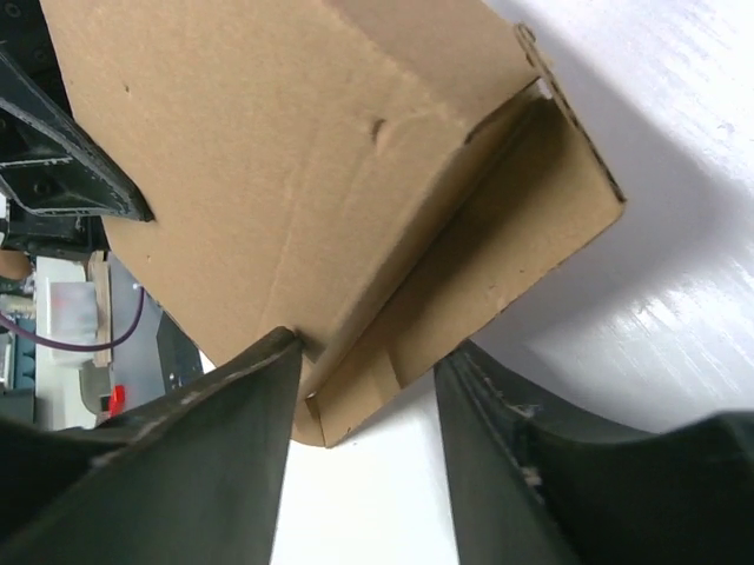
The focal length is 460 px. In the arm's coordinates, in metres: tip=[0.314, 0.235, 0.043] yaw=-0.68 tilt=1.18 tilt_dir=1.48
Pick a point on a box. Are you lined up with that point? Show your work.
Box: at (359, 173)
Spot straight below the gripper: (366, 336)
Gap right in the picture ≈ 0.045 m
Gap up in the picture ≈ 0.039 m
Picture right, in the arm's axes = (cos(yaw), sin(yaw)) = (cos(-0.68), sin(-0.68)) = (0.778, -0.629)
Picture up, in the arm's axes = (-sin(yaw), cos(yaw)) = (0.629, 0.778)
Move = gap right * picture right + gap up * picture up = 0.045 * (0.778, -0.629) + 0.039 * (0.629, 0.778) = (0.060, 0.002) m
Target = tip + move = (0.314, 0.235) + (0.060, 0.002) = (0.374, 0.237) m
Length of the move = sqrt(0.060^2 + 0.002^2) = 0.060 m
Lined up (within 0.02 m)? 0.060 >= 0.02, so no
